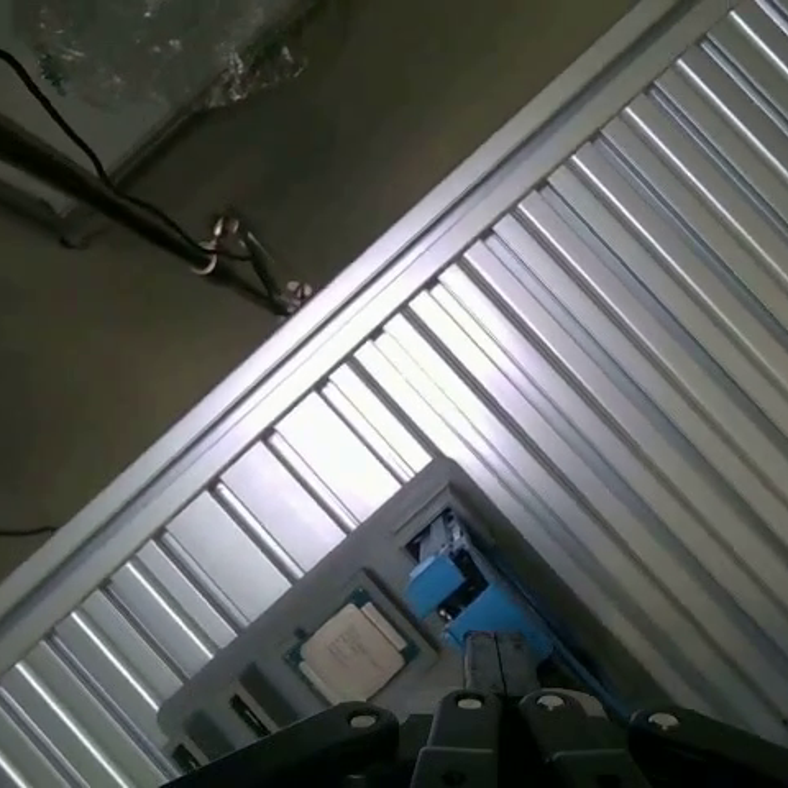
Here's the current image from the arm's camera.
Applying a synthetic depth-of-field filter focused right near the lens, which would lose less detail, the small square silver chip seen at (352, 642) or the disk?
Options: the disk | the small square silver chip
Answer:
the disk
Which of the small square silver chip seen at (352, 642) or the disk could a straight wire from the camera reach only using the longer length?
Options: the disk | the small square silver chip
Answer:
the small square silver chip
